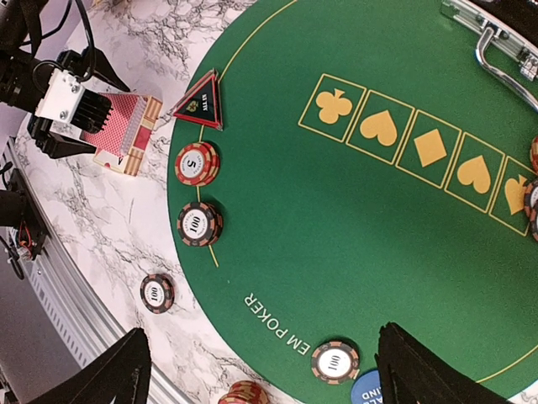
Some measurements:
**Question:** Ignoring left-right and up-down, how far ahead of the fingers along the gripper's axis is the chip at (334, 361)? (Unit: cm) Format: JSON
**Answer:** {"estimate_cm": 6.5}

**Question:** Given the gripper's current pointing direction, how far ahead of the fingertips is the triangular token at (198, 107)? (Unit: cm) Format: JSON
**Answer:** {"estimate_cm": 23.0}

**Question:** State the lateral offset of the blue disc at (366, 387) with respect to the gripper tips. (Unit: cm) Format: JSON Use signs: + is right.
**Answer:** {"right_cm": 8.6}

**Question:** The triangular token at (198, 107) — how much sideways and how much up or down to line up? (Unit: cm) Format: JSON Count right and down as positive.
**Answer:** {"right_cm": -6.4, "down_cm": -5.0}

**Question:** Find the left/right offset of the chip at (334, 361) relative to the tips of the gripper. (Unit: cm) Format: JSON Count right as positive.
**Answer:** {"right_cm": 5.8}

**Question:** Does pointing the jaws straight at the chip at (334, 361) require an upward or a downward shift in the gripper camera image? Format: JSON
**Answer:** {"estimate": "down"}

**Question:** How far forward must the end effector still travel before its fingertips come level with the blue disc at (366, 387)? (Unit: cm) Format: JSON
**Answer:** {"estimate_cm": 4.5}

